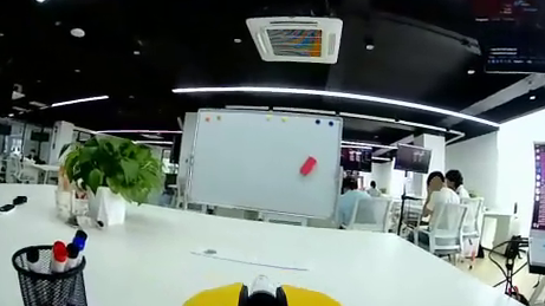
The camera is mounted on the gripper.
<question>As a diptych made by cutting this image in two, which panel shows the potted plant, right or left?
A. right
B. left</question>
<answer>B</answer>
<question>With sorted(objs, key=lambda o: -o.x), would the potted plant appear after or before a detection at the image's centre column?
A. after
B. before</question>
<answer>A</answer>
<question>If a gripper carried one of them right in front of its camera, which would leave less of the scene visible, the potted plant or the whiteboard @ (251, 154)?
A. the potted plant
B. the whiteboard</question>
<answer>B</answer>
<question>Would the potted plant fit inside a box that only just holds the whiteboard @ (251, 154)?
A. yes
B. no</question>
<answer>A</answer>
